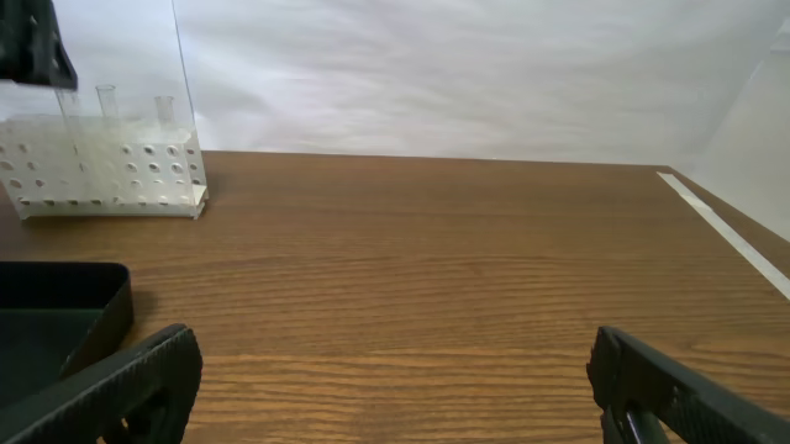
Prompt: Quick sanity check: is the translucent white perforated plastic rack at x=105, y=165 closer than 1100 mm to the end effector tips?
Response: yes

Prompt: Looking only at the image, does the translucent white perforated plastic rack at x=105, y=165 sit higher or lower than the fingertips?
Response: higher

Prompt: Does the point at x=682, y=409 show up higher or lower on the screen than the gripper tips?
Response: lower

